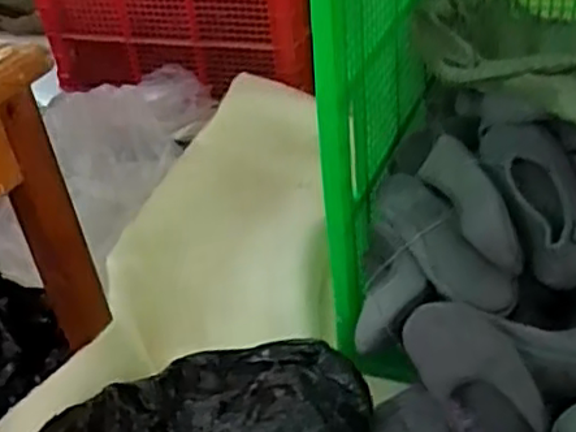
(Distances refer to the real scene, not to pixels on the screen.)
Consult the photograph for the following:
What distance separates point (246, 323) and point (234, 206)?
0.655 ft

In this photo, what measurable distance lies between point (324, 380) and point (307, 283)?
0.418m

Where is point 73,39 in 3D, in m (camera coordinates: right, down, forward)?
(-0.510, -0.419, 1.846)

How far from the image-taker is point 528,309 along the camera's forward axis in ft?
3.357

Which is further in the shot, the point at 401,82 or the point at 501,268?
the point at 401,82

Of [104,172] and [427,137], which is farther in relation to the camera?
[104,172]

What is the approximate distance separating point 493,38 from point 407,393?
531 millimetres

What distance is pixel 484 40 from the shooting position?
1.112 meters

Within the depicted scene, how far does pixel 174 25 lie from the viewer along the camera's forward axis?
5.383 ft

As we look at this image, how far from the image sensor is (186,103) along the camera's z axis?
5.300 feet

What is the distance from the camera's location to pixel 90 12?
171.1 cm

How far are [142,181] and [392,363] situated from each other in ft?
1.906

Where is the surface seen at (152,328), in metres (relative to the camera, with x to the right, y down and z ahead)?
(-0.202, 0.168, 1.161)

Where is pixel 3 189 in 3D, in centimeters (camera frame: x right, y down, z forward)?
(-26.2, -2.4, 71.2)

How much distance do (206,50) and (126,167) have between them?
1.182ft

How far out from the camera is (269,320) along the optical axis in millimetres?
1227

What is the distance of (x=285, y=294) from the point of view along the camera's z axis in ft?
4.082

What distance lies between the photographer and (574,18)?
126.9 centimetres

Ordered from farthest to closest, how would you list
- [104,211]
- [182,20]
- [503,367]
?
[182,20], [104,211], [503,367]

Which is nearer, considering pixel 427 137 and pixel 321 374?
pixel 321 374

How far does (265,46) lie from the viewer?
162.3cm

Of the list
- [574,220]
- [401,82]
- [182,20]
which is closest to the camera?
[574,220]

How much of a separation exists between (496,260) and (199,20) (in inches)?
37.31
